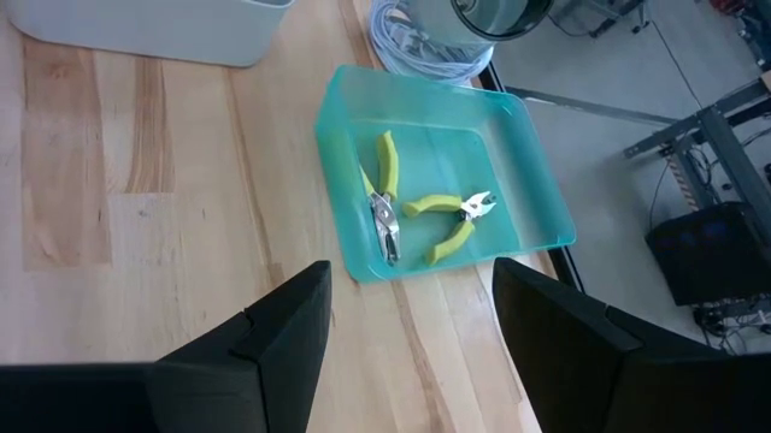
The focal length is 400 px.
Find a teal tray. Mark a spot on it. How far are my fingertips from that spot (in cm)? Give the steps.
Where the fingertips would meet: pixel (421, 281), depth ≈ 10.9 cm
Teal tray: pixel (529, 217), depth ≈ 46.7 cm
Ahead = object depth - fingertip depth = 46.7 - 10.9 = 35.8 cm
Right of the fingertips ≈ 16.3 cm
Down from the fingertips ≈ -1.5 cm
Straight-line distance = √(ahead² + right² + down²) = √(35.8² + 16.3² + (-1.5)²) = 39.4 cm
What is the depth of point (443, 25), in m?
0.395
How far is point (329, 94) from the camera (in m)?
0.337
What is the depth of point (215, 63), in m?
0.345
